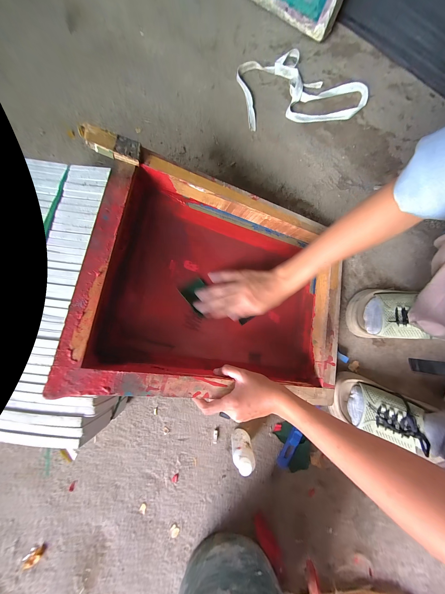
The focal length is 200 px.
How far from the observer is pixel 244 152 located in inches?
20.23

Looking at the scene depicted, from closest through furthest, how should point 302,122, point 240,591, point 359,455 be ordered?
point 359,455
point 240,591
point 302,122

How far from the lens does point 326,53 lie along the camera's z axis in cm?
58.0

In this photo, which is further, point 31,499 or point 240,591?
point 31,499

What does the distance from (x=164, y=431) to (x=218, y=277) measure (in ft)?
1.059

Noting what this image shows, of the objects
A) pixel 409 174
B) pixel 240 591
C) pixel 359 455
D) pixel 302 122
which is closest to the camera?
pixel 359 455

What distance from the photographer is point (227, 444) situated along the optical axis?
38.9cm

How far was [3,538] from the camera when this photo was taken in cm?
35.1

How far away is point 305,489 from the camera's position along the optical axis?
376mm

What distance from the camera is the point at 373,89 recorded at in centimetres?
55.2

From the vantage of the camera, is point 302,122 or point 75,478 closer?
point 75,478

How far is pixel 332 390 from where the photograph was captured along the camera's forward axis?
1.227 ft

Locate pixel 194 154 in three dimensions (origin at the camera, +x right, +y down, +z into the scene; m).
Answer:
(-0.073, -0.371, 0.511)

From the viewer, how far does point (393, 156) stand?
0.507 m

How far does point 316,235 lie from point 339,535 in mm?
575

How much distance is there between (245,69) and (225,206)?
523 mm

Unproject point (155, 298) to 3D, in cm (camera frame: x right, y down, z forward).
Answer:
(-11.0, 0.3, 32.1)

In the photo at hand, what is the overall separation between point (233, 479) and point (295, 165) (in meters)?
0.722

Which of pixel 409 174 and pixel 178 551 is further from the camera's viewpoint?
pixel 178 551

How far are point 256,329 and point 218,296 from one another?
3.90 inches

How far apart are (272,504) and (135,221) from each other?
1.863 feet

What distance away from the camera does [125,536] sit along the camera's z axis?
0.356m

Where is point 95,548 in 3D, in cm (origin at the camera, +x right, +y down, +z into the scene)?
(-22.9, 45.2, 35.3)
